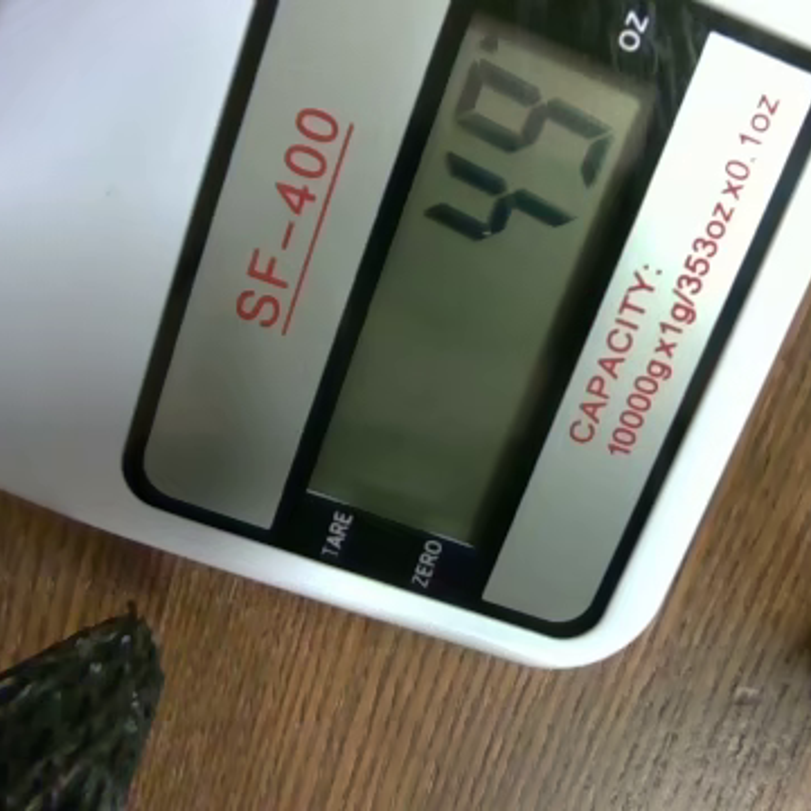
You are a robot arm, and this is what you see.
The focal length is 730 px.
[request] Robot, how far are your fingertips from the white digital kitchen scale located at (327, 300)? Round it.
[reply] 5 centimetres
